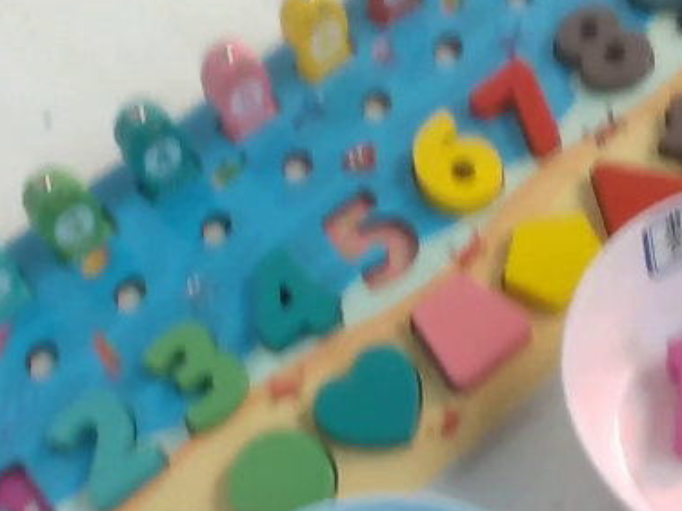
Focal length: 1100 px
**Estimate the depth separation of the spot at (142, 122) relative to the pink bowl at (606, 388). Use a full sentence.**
Behind the pink bowl at (606, 388), at a greater camera distance, sits the spot at (142, 122), by 72 mm.

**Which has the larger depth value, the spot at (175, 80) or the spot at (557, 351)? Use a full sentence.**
Seen from the camera, of the spot at (175, 80) and the spot at (557, 351) the further one is the spot at (175, 80).

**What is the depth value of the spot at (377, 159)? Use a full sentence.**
From the lens, the spot at (377, 159) is about 426 mm away.

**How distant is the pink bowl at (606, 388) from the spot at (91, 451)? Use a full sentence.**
As the crow flies, the spot at (91, 451) to the pink bowl at (606, 388) is 176 mm.

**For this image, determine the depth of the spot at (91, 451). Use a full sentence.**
Measured from the camera, the spot at (91, 451) is 384 mm away.

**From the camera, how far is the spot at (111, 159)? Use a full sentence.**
Seen from the camera, the spot at (111, 159) lies at a depth of 462 mm.

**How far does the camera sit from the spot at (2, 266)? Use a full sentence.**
In this image, the depth of the spot at (2, 266) is roughly 411 mm.

